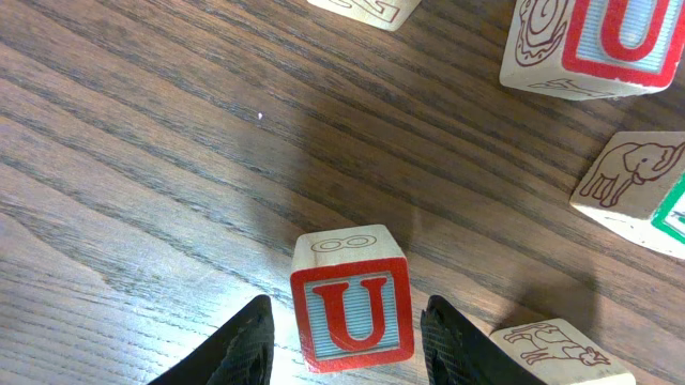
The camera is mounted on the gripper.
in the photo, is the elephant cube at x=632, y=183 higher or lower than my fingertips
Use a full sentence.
The elephant cube at x=632, y=183 is higher in the photo.
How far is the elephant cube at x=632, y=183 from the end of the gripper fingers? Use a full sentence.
The straight-line distance between the gripper tips and the elephant cube at x=632, y=183 is 3.7 inches.
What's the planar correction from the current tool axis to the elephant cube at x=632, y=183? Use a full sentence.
The alignment correction needed for the elephant cube at x=632, y=183 in the tool frame is 3.4 inches right and 1.2 inches up.
